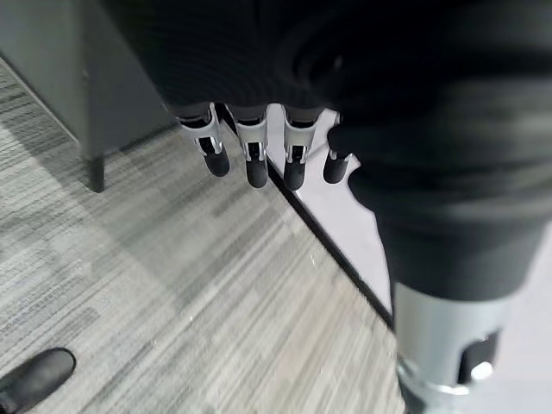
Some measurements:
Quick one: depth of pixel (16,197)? 46.2 cm.
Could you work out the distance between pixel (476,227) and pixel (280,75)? 5.9 cm.
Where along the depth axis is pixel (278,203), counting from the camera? 82.7 cm.
